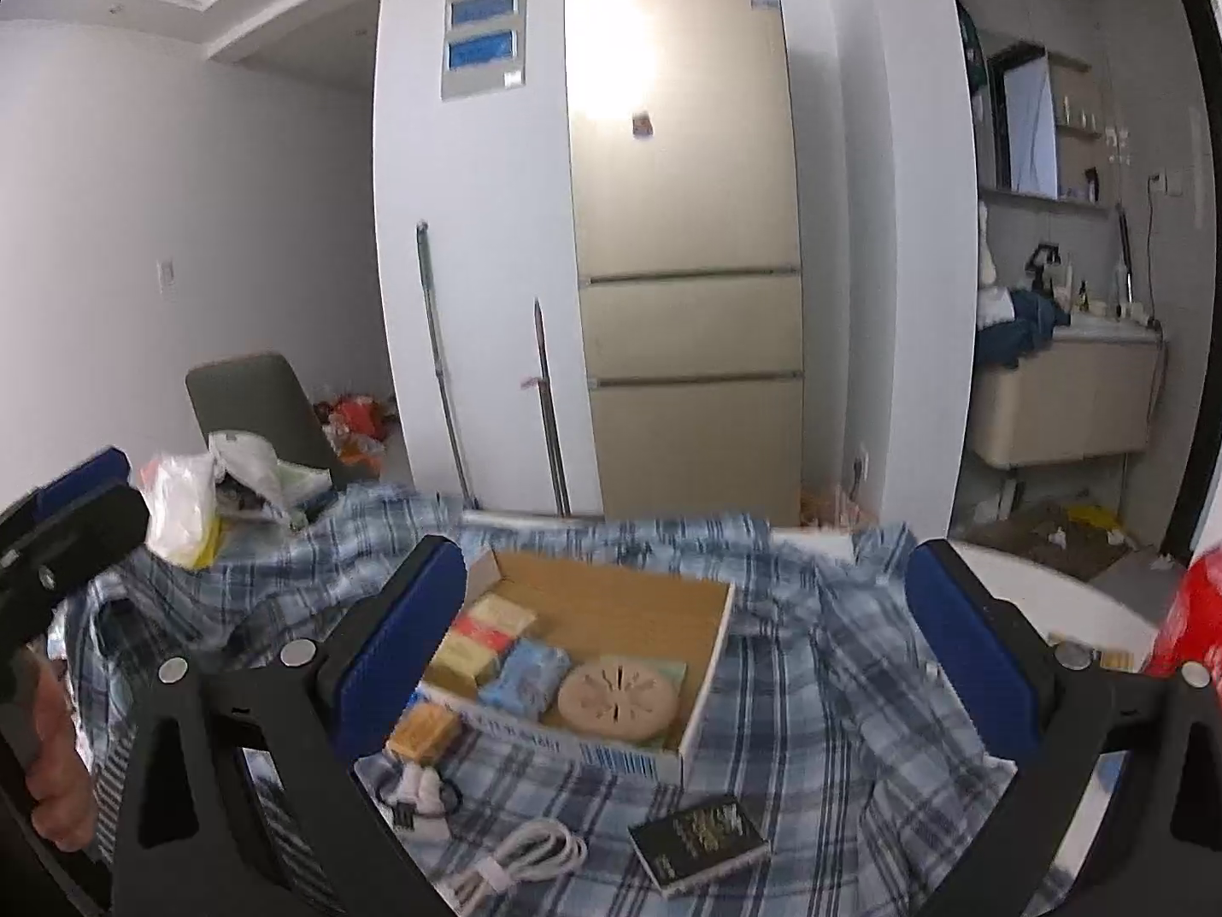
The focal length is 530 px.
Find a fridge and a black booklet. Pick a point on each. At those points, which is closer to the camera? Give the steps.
Fridge: at (675, 48), depth ≈ 102.1 cm
Black booklet: at (708, 838), depth ≈ 20.1 cm
Comparison: 20.1 < 102.1
Answer: black booklet
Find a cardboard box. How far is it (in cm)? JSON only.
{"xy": [595, 611], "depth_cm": 43.1}
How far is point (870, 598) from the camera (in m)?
0.371
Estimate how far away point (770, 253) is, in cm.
114.5
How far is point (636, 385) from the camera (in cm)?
125.0
